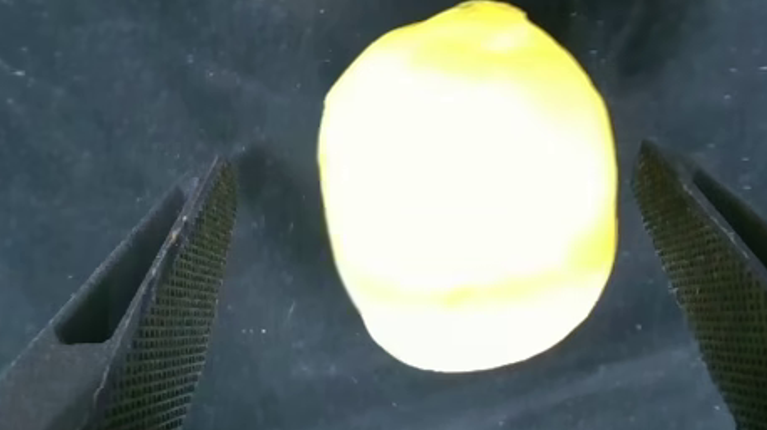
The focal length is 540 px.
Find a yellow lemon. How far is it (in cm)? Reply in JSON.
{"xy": [469, 153], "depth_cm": 9.3}
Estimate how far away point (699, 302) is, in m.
0.100
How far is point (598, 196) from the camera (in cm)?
9.7
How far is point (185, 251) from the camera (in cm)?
9.6
